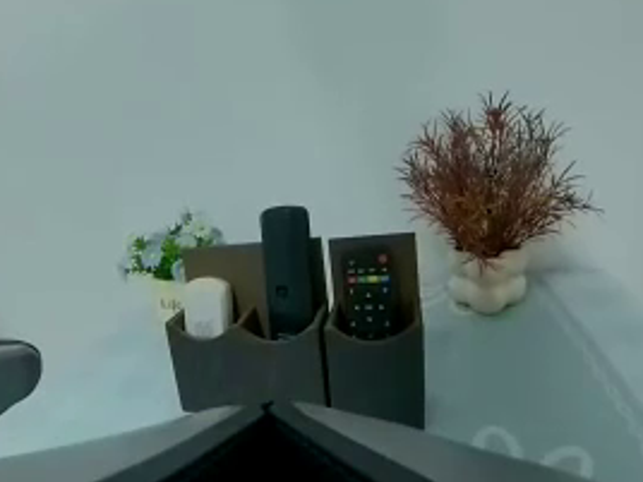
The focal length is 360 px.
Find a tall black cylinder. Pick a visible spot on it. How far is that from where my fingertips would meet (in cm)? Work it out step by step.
Where the fingertips would meet: at (252, 400), depth ≈ 10.7 cm
Tall black cylinder: at (286, 260), depth ≈ 32.5 cm
Forward = object depth - fingertip depth = 32.5 - 10.7 = 21.8 cm
Right of the fingertips ≈ 1.8 cm
Down from the fingertips ≈ -2.6 cm
Total distance = sqrt(forward^2 + right^2 + down^2) = sqrt(21.8^2 + 1.8^2 + (-2.6)^2) = 22.0 cm
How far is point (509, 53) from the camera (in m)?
0.43
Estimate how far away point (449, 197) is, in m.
0.42
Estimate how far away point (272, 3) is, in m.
0.52
